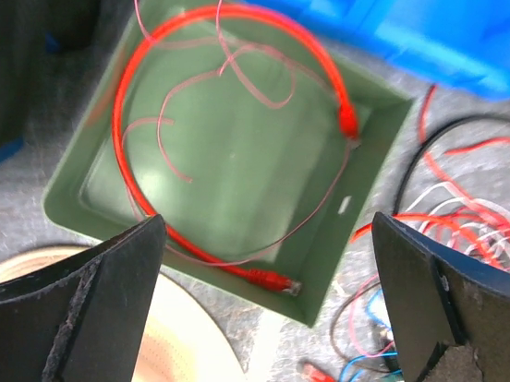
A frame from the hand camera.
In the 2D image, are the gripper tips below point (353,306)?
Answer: No.
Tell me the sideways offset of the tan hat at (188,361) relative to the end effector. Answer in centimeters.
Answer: For the fingers to line up with the tan hat at (188,361), the hand should shift 6.5 cm left.
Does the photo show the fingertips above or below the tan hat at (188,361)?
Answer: The fingertips appear above the tan hat at (188,361) in the photo.
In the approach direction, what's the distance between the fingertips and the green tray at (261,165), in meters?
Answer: Ignoring sideways offset, the green tray at (261,165) is ahead of the fingertips along the gripper's pointing direction by 0.123 m.
